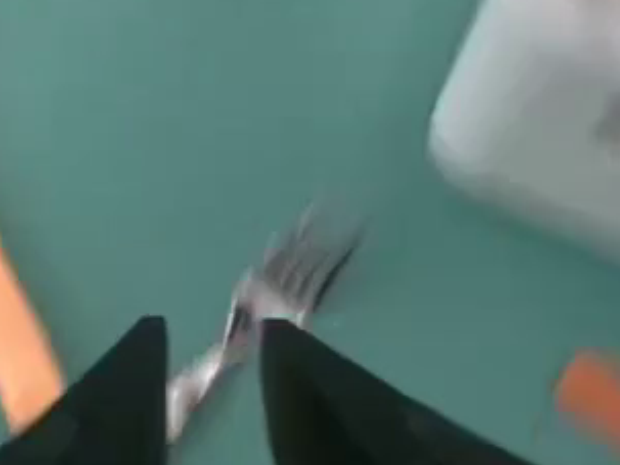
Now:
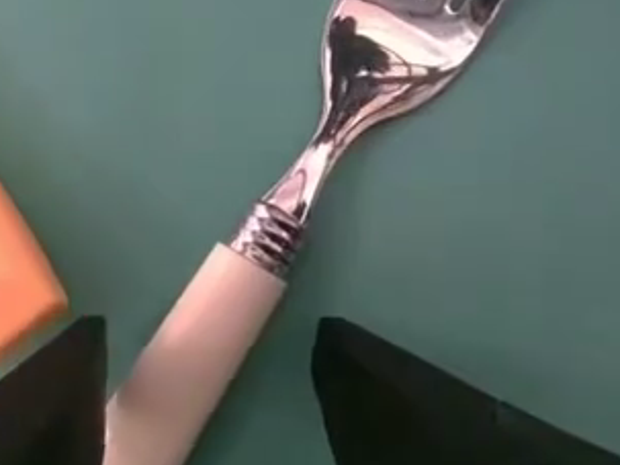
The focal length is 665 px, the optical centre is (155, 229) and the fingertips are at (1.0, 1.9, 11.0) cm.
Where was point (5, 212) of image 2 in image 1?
[48, 350]
